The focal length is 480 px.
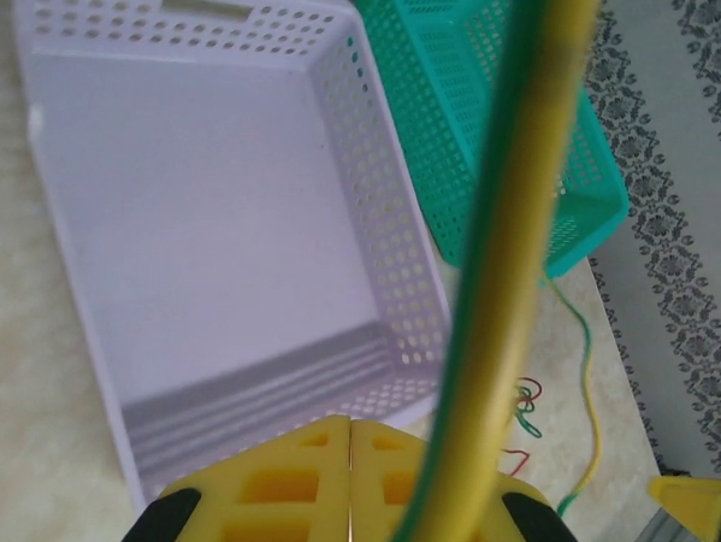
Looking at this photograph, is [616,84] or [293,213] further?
[616,84]

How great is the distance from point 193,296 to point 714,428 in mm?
745

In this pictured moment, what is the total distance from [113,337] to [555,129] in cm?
33.3

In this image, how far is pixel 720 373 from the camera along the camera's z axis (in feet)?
2.187

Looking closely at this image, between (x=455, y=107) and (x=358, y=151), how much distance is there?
211mm

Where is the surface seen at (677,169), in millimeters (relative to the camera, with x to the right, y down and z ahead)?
(432, -139, 651)

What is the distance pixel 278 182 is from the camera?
0.412 metres

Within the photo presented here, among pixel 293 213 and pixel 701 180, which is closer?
pixel 293 213

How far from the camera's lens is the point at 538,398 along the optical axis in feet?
1.851

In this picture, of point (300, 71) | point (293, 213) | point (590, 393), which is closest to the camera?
point (293, 213)

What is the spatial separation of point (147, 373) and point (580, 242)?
0.416 metres

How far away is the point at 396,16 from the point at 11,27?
0.292 meters

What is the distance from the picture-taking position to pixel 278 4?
0.362m

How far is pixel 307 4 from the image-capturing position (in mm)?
372

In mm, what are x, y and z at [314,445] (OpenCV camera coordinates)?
(-8, 29, 80)

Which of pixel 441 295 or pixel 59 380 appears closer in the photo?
pixel 59 380

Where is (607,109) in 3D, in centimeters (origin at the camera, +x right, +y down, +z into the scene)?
(36.2, -23.8, 70.0)

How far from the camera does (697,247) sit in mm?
655

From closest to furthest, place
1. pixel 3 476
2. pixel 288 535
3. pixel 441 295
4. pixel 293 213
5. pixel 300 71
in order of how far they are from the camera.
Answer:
pixel 288 535, pixel 3 476, pixel 441 295, pixel 293 213, pixel 300 71

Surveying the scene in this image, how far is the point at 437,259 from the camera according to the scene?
511mm

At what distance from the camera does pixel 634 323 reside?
2.420 ft

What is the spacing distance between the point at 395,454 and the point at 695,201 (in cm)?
73.3

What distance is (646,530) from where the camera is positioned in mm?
632
